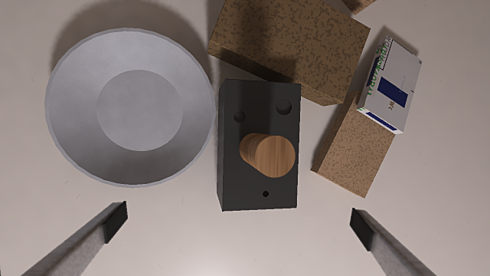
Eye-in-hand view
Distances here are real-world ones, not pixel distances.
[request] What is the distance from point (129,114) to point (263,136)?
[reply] 15 centimetres
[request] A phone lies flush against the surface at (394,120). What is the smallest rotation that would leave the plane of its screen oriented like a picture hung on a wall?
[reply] 78 degrees
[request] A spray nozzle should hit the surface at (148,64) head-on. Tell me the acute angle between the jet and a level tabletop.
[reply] 61 degrees
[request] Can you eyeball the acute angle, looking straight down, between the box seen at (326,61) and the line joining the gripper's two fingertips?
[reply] 20 degrees
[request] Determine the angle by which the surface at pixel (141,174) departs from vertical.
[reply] 50 degrees
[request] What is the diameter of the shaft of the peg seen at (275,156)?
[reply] 3 centimetres
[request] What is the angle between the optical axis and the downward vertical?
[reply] 12 degrees
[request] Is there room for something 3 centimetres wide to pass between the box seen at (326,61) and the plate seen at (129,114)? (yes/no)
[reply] no
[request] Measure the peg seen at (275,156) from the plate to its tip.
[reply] 6 centimetres
